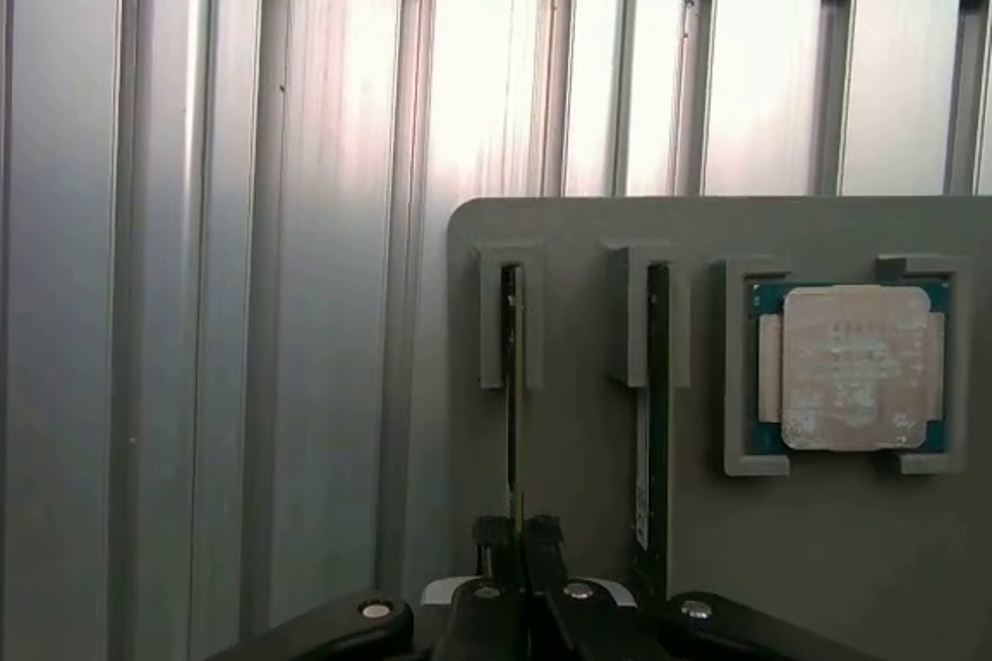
Q1. What's the camera depth reading for the grey holder seen at (824, 570)?
A1. Roughly 19.0 cm from the viewpoint.

Q2. What's the camera depth reading for the square silver processor seen at (855, 364)?
A2. Roughly 17.5 cm from the viewpoint.

Q3. What's the camera depth reading for the ram seen at (515, 399)?
A3. Roughly 16.4 cm from the viewpoint.

Q4. What's the square silver processor seen at (855, 364)'s width?
A4. Roughly 4.3 cm.

Q5. The ram seen at (515, 399) to the square silver processor seen at (855, 364), how far?
A5. About 9.0 cm, straight-line.

